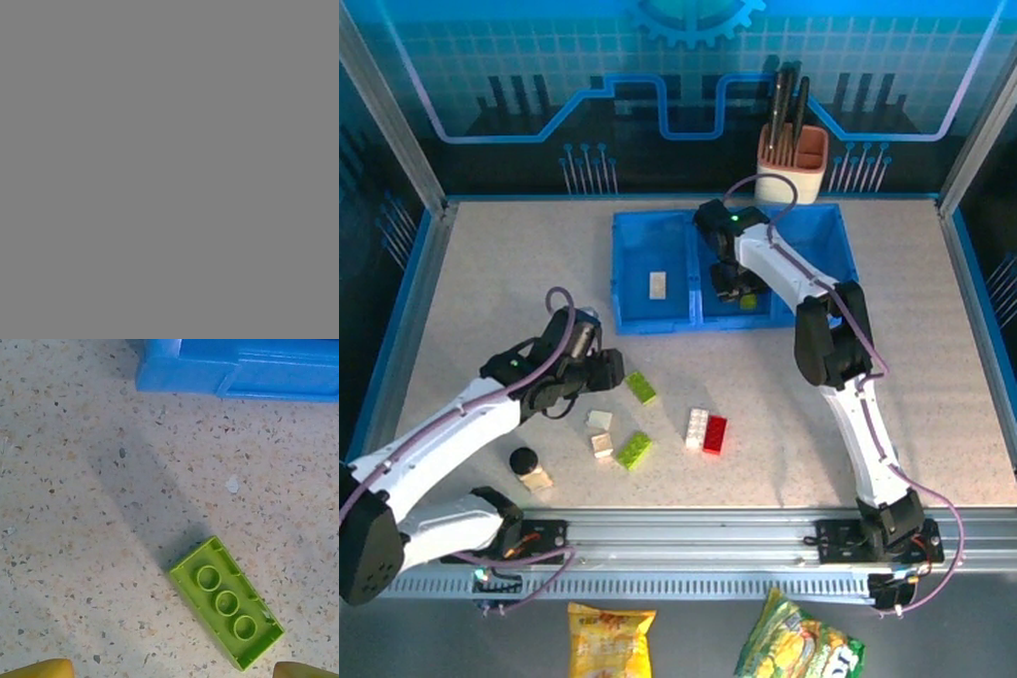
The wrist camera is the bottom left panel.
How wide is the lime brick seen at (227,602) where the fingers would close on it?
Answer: 0.031 m
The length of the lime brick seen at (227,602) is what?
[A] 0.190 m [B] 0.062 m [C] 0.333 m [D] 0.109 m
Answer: B
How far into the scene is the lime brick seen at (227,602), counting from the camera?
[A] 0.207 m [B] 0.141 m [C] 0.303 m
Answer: A
